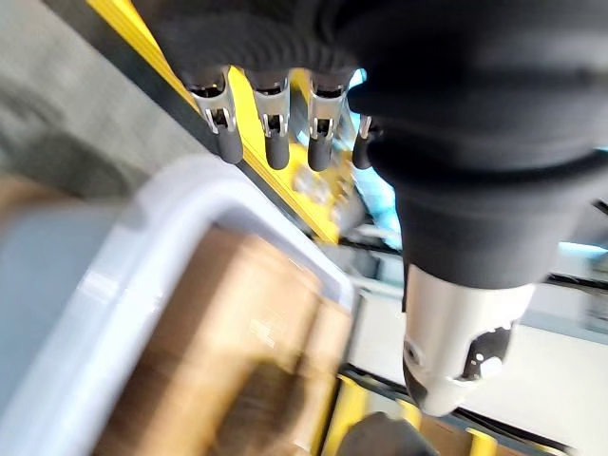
I need to know which is nearer the camera, point (199,167) or point (51,42).
point (199,167)
Estimate the camera's range to point (89,357). Answer in centimeters.
11.9
What depth would a depth sensor at the camera report for point (47,311)? Answer in centimeters.
14.2
